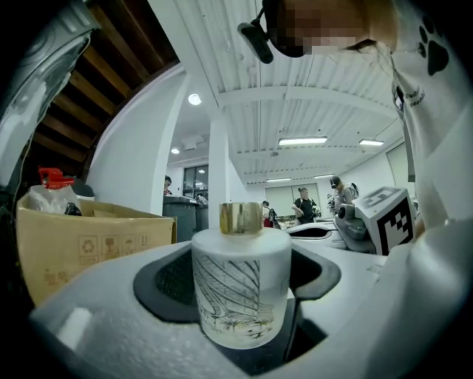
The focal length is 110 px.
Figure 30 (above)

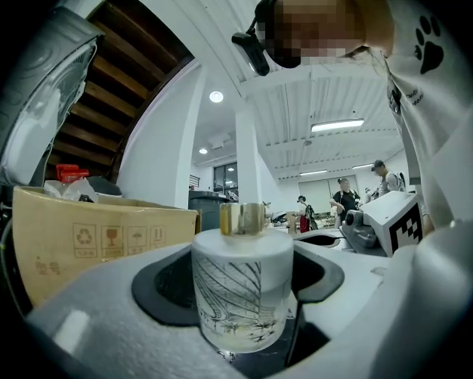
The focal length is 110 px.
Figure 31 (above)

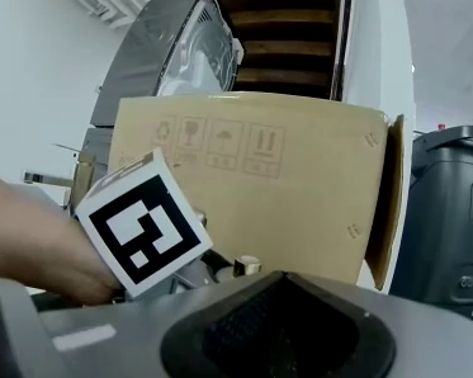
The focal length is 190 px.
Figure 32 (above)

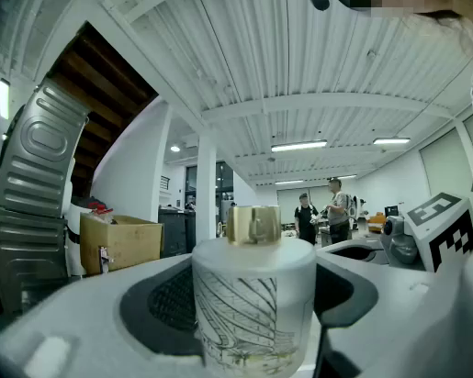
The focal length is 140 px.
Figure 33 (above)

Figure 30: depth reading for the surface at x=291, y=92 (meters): 1.24
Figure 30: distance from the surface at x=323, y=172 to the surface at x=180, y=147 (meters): 7.71
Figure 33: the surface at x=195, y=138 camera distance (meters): 6.52
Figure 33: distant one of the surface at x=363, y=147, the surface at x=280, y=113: surface at x=363, y=147
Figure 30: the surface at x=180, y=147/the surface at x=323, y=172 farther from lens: surface at x=180, y=147
